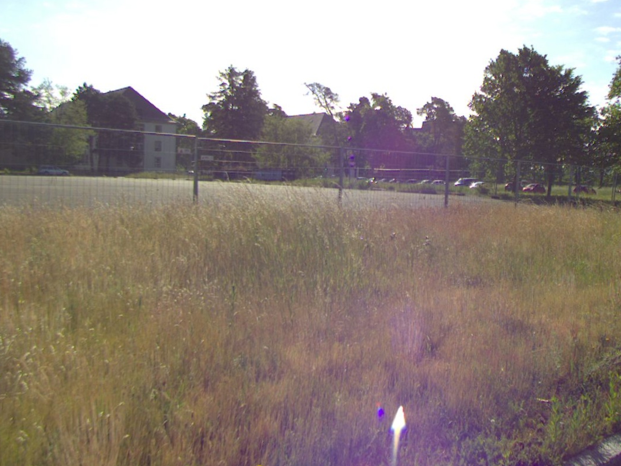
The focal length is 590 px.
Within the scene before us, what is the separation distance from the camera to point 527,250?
28.9 feet

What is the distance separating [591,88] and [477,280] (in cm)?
4067

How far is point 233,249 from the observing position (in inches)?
253

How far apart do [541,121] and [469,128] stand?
5.88 meters

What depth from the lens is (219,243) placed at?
250 inches

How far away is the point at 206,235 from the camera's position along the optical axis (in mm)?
7048

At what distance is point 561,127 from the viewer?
41.2 metres

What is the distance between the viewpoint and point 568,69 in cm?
4167

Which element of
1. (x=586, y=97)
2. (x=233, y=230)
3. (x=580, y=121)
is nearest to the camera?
(x=233, y=230)

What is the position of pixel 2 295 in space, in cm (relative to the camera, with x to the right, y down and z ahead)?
(-229, 44, 459)

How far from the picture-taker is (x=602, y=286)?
6263 millimetres

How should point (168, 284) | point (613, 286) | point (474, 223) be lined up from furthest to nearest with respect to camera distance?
1. point (474, 223)
2. point (613, 286)
3. point (168, 284)

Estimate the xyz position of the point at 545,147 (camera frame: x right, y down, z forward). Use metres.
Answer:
(17.96, -6.30, 43.26)

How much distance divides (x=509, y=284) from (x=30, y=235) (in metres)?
4.98

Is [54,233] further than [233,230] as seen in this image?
No

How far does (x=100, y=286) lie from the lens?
5129 millimetres

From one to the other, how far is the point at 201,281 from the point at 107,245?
1071mm

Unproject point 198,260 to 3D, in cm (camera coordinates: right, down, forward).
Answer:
(-116, 27, 624)

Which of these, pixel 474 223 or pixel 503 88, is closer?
pixel 474 223

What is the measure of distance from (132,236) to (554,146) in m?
39.3

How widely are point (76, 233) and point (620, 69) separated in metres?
41.3

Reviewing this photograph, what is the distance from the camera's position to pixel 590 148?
37.3 m

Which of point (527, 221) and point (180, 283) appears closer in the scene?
point (180, 283)
